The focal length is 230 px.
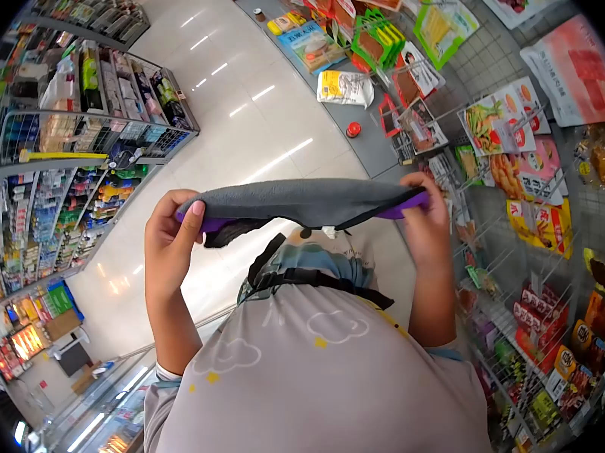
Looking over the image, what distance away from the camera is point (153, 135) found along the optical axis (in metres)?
1.083

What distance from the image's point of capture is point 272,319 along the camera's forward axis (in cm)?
28.6

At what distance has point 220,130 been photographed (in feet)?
4.900

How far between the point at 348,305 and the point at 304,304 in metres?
0.058

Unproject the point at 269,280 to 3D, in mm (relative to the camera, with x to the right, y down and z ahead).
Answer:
(-56, 93, 386)

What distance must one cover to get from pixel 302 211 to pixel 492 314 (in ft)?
4.499

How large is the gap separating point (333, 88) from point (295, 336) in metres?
1.310

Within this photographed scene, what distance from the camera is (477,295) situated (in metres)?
1.026

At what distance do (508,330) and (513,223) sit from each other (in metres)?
0.670

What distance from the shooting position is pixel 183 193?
0.796 ft

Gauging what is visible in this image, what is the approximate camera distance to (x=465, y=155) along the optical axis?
2.302ft

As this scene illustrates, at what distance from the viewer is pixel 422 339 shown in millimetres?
334

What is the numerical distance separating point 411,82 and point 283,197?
2.411ft

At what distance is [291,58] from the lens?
3.898 feet

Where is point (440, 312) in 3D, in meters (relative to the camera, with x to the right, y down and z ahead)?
(0.217, 0.135, 0.300)

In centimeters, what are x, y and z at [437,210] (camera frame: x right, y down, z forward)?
(17.0, -2.1, 25.7)

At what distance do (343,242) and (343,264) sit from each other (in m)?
0.105

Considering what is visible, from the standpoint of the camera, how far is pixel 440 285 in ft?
0.939
